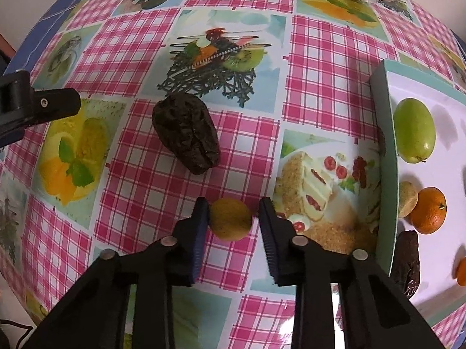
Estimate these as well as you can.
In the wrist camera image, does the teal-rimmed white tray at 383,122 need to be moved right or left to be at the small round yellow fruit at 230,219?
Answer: Left.
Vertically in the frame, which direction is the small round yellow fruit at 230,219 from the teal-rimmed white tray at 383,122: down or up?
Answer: Down.
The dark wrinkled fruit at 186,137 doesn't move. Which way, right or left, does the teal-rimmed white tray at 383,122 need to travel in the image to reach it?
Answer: Left.
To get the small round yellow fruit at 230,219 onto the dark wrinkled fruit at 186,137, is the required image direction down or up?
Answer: Up.
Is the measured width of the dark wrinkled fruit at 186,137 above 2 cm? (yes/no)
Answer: Yes.
